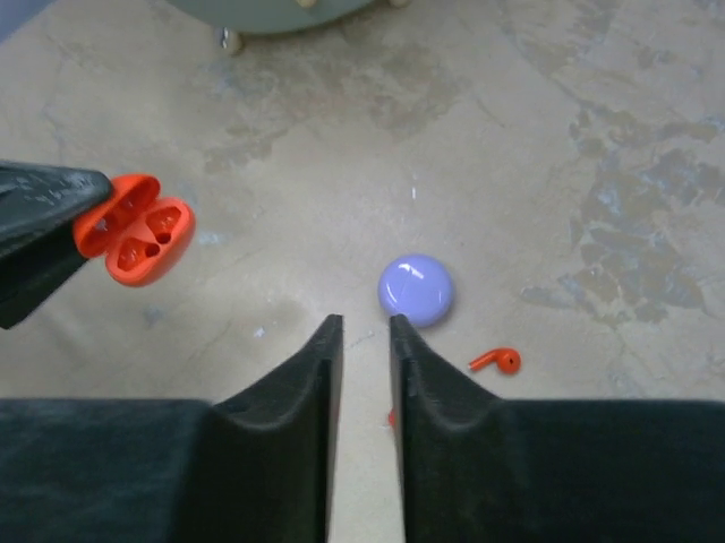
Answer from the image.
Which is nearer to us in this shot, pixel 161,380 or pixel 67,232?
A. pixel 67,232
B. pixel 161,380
A
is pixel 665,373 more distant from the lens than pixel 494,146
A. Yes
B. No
B
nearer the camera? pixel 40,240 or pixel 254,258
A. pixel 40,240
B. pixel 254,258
A
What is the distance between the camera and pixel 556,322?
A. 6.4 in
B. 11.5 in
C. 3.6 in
B
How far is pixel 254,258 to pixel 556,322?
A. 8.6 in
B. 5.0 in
A
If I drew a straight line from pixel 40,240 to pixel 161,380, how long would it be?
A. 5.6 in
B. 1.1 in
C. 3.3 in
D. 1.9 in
A
